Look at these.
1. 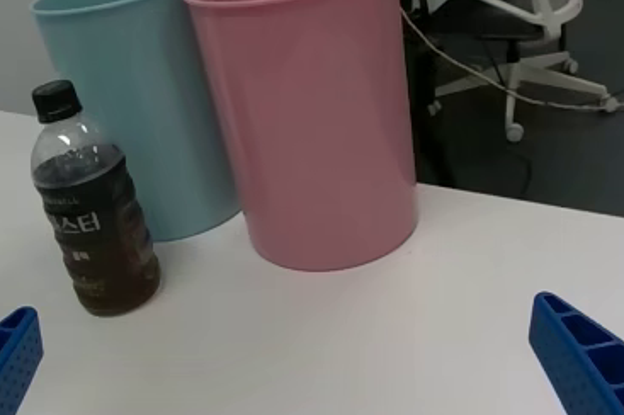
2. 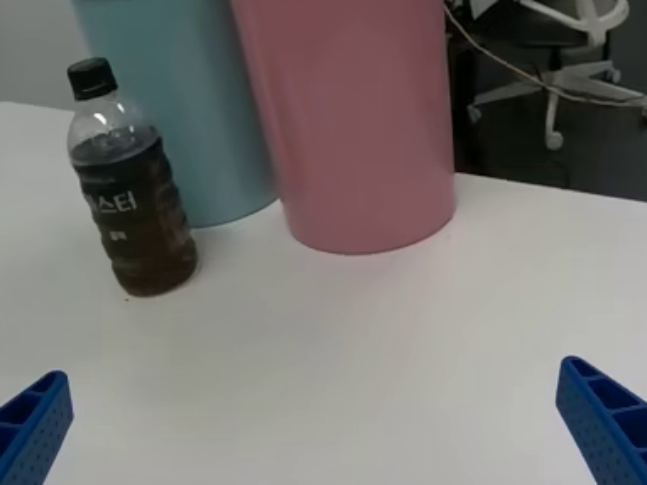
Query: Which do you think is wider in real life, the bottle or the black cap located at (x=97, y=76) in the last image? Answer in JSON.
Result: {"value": "bottle"}
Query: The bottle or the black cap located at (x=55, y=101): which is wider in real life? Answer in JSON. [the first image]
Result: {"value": "bottle"}
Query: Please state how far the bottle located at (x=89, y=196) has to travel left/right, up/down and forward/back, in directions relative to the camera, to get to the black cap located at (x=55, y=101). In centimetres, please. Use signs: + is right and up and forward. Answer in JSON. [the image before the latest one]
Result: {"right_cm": -2.1, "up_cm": 6.7, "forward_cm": -1.1}
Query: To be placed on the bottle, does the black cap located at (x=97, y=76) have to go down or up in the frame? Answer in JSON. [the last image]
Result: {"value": "down"}
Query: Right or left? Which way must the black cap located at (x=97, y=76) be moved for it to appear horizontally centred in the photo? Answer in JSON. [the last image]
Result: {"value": "right"}
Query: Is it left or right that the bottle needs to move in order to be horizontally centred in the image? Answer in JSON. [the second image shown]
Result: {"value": "right"}
